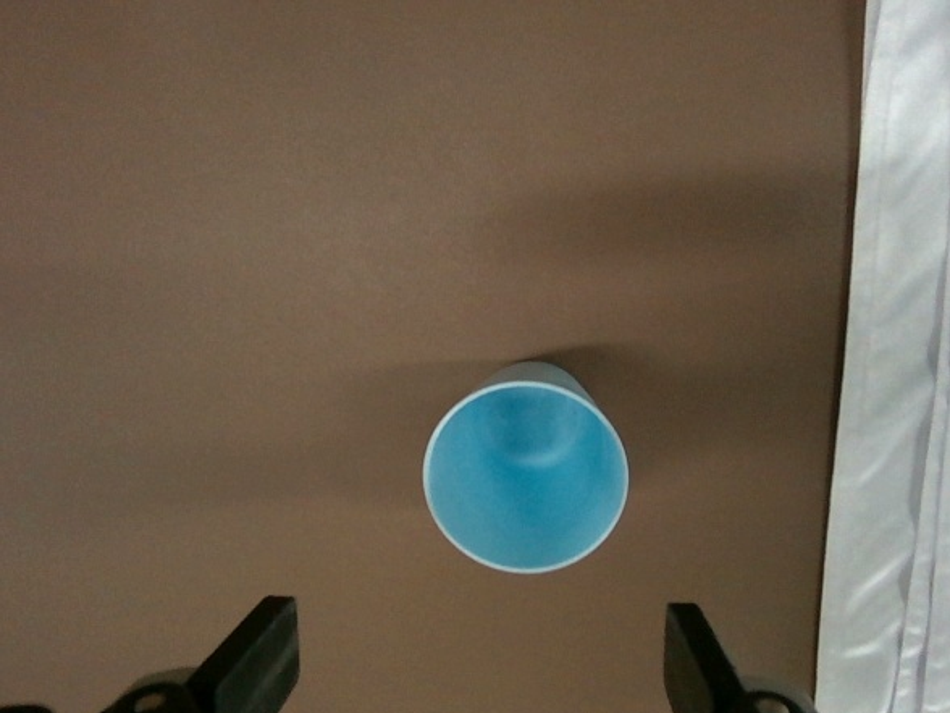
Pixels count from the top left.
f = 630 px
What would it take, sideways and vertically, for the arm to point at the blue cup at pixel [525, 464], in inches? Answer in a sentence.
To line the gripper up with the blue cup at pixel [525, 464], it should move 0.5in to the right and 0.5in up.
Please report the distance between the lens and the blue cup at pixel [525, 464]. (in inches) Answer in a sentence.
The blue cup at pixel [525, 464] sits 12.6in from the camera.
